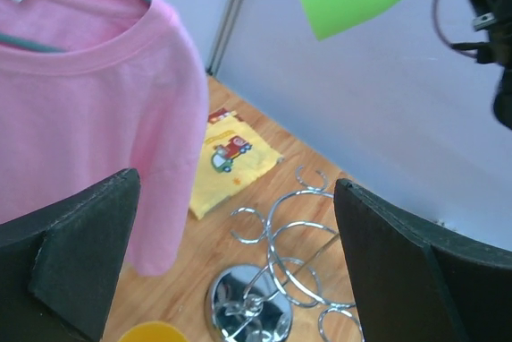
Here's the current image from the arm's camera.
What left-right shift would put the TCP in line with the yellow cup? [inches]
left: 3.5 in
Measure the gap from the fingertips to the pink shirt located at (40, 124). [inches]
8.9 in
